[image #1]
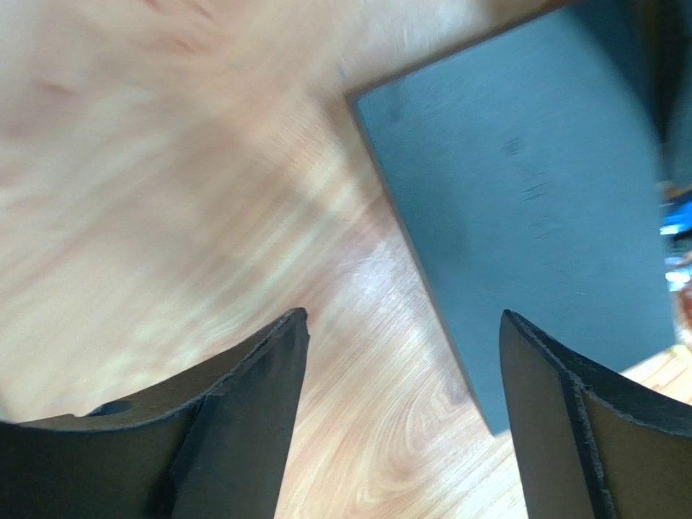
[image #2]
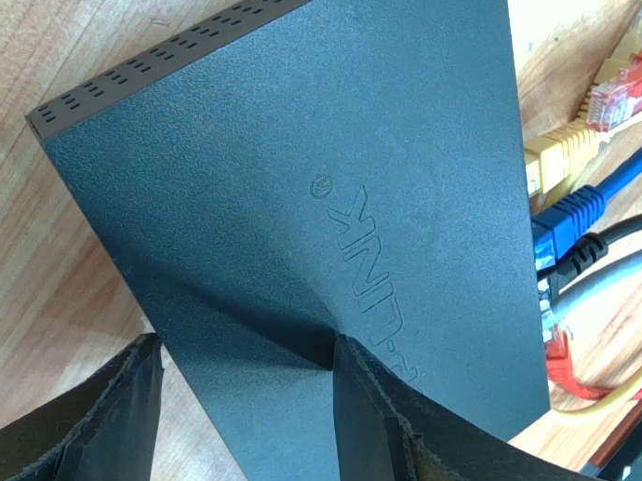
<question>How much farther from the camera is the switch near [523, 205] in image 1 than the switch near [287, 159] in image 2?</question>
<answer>53 mm</answer>
